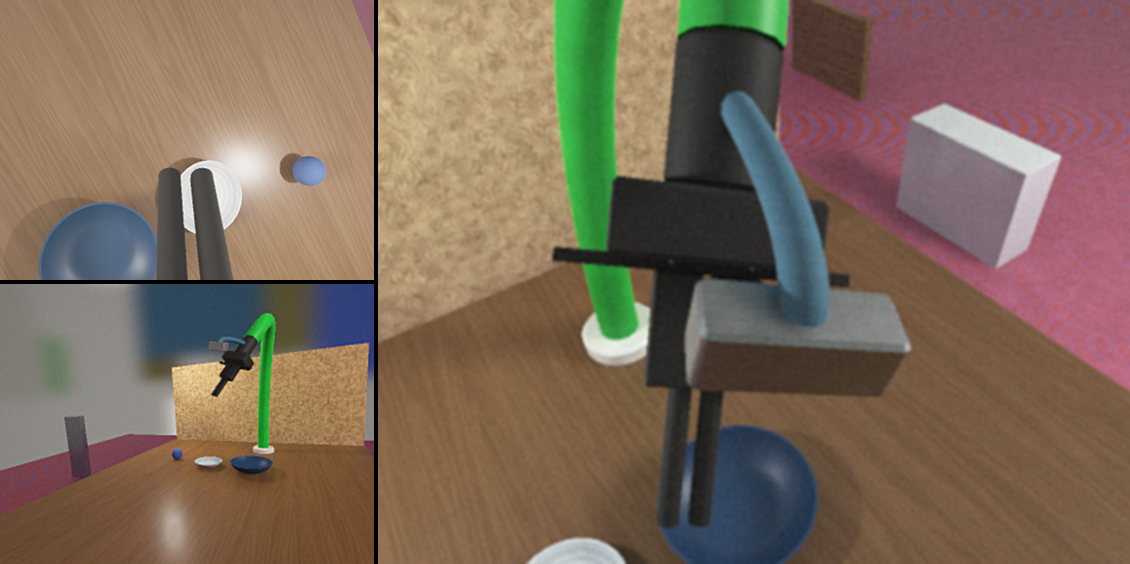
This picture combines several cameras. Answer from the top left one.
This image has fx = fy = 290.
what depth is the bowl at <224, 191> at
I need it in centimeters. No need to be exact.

44 cm.

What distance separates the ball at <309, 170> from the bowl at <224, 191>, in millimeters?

130 mm.

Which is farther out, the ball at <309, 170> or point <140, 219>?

The ball at <309, 170>.

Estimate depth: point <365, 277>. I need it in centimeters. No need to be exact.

54 cm.

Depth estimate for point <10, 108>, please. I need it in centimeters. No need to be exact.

34 cm.

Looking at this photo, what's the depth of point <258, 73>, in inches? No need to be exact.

18 in.

